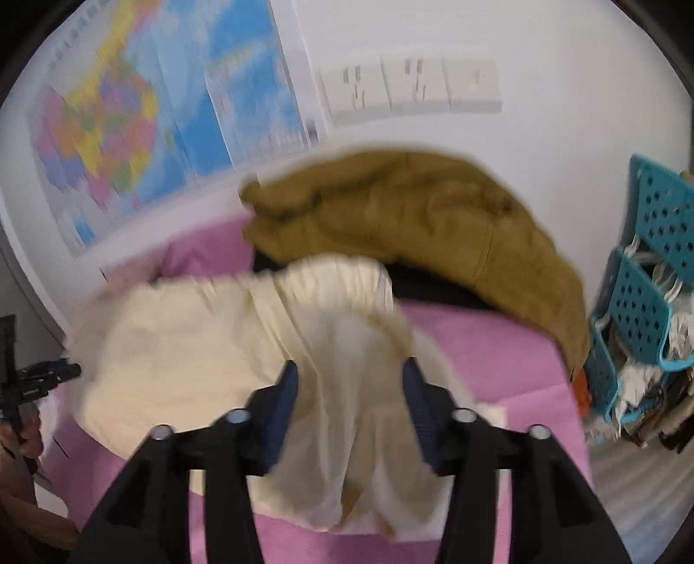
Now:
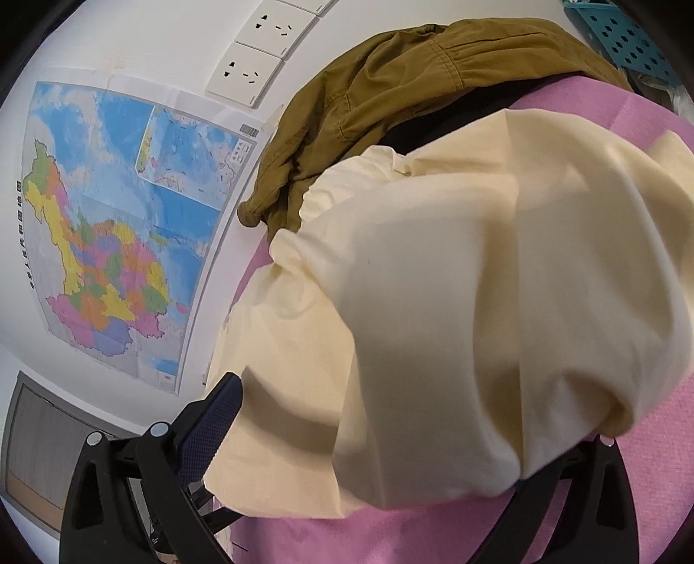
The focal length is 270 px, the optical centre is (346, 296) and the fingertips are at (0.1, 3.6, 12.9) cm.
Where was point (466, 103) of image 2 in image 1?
[458, 293]
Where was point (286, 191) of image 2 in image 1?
[292, 215]
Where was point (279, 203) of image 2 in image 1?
[278, 215]
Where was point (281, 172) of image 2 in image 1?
[302, 195]
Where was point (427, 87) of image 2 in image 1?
[451, 267]
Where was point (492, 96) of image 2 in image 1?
[477, 304]
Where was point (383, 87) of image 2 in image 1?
[427, 230]
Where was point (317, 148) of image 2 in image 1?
[343, 213]
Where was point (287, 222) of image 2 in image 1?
[277, 236]
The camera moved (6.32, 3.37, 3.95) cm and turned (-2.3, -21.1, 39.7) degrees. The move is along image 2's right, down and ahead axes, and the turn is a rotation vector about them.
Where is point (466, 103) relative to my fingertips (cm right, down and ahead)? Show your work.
Same point in image 1: (458, 293)
Lens distortion: too large to triangulate
Depth by eye ≈ 15.1 cm
Right of the camera ≈ 9.2 cm
Down from the camera ≈ -14.8 cm
From the fingertips = (right, down, depth) - fingertips = (9.2, -14.8, 15.1) - (0.1, 3.6, 12.9) = (9.1, -18.4, 2.2) cm
If I closed now, would that point be between the fingertips? no
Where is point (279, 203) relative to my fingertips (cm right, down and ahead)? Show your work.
Same point in image 1: (278, 215)
Lens distortion: small
With the camera's turn undone = (278, 215) rotated by (2.3, 21.1, -39.7) degrees = (333, 236)
Disparity in x = 333 - 279 = 54 px
Pixels from centre = 333 - 346 = -13 px
Depth = (focal length · move right - pixels from centre · move ahead) / disparity = (270 · 6.32 - (-13) · 3.95) / 54 = (1706.4 - (-51.35)) / 54 = 1757.75 / 54 = 32.6 cm
Right of the camera ≈ -8.8 cm
Down from the camera ≈ -12.0 cm
From the fingertips = (right, down, depth) - fingertips = (-8.8, -12.0, 32.6) - (0.1, 3.6, 12.9) = (-8.9, -15.6, 19.7) cm
If I closed now, would that point be between the fingertips? no
